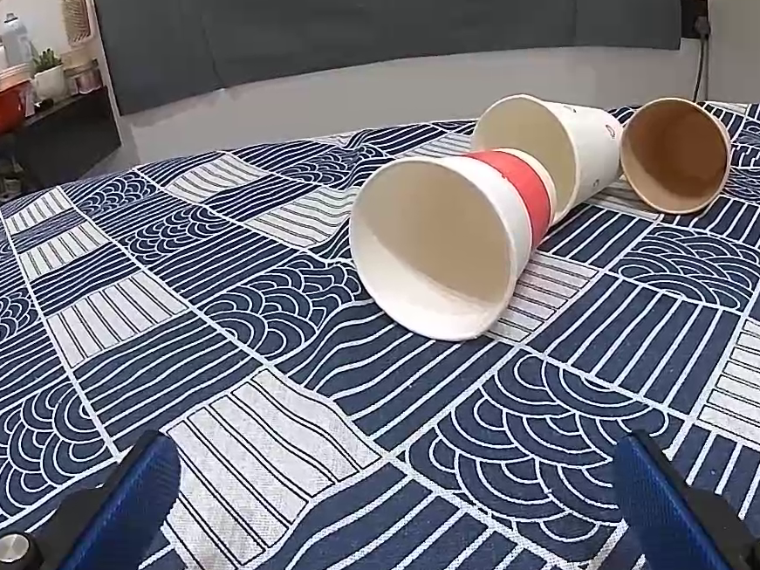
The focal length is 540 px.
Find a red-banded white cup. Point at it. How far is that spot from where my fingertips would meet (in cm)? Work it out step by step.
Where the fingertips would meet: pixel (391, 426), depth ≈ 13.1 cm
Red-banded white cup: pixel (445, 234), depth ≈ 21.3 cm
Forward = object depth − fingertip depth = 21.3 − 13.1 = 8.2 cm
Right of the fingertips ≈ 2.1 cm
Down from the fingertips ≈ -5.5 cm
Distance = √(forward² + right² + down²) = √(8.2² + 2.1² + (-5.5)²) = 10.1 cm
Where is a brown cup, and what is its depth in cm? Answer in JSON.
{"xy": [673, 140], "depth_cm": 31.2}
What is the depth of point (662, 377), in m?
0.185
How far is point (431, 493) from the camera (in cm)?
15.7
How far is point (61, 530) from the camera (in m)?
0.070
